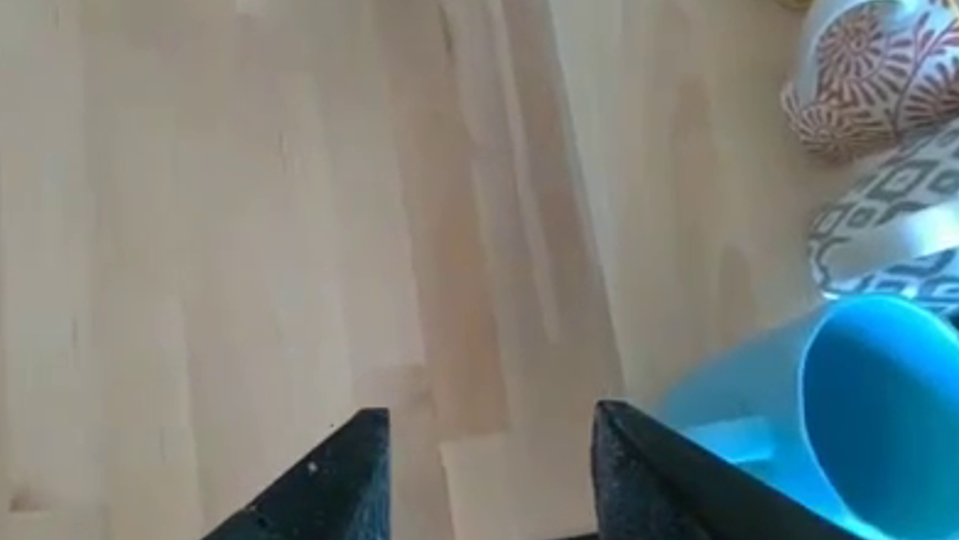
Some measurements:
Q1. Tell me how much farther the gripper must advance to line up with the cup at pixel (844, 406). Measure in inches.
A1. 7.6 in forward.

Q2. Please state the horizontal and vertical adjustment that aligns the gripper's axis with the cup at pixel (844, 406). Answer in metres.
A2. Go 0.165 m right and 0.091 m down.

